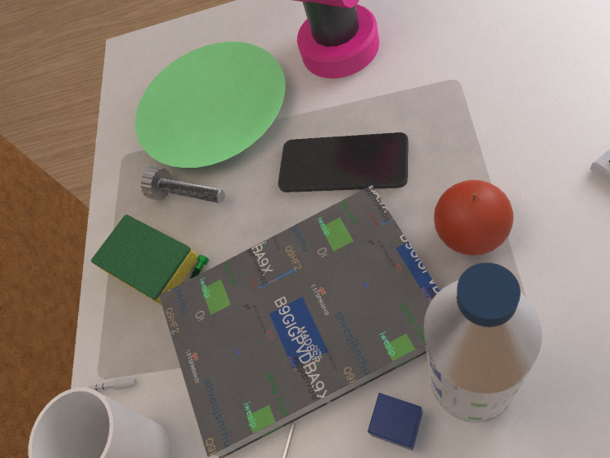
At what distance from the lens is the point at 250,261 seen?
1.707 feet

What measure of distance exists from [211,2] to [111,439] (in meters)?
2.10

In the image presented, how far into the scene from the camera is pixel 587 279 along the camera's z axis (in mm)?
463

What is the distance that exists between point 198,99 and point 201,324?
1.043ft

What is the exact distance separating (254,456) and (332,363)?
0.11 metres

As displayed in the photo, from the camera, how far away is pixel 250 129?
2.056 feet

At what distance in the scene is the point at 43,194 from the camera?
40.97 inches

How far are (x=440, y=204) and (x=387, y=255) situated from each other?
68mm

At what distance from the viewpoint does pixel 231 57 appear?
68.6 centimetres

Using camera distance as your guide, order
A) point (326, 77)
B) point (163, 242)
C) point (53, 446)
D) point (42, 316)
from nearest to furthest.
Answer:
point (53, 446) → point (163, 242) → point (326, 77) → point (42, 316)

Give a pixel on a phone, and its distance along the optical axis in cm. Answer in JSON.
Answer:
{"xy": [345, 163], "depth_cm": 57.2}

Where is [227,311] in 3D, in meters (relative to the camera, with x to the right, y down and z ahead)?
(-0.075, 0.079, 0.501)

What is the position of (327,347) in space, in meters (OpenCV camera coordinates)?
(0.020, 0.105, 0.461)

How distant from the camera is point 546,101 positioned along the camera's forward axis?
0.56 meters

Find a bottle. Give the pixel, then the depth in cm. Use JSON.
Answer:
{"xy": [480, 342], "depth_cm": 28.1}

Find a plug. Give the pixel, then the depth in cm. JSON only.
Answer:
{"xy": [115, 384], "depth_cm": 51.5}

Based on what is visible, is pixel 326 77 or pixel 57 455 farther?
pixel 326 77

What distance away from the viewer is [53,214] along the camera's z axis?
106.0 cm

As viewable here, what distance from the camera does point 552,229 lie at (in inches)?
19.34

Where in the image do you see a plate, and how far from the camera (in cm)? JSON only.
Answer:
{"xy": [210, 104], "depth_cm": 67.0}
